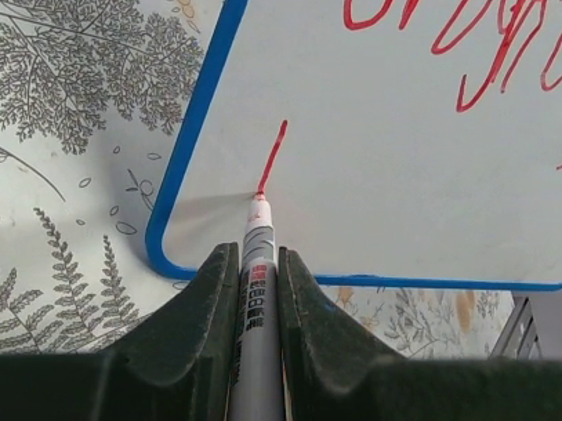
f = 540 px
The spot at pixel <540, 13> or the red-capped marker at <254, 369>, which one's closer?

the red-capped marker at <254, 369>

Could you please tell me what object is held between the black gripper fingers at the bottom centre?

A marker pen

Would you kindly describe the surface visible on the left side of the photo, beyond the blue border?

A pale surface with a leafy plant print

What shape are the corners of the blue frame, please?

Rounded

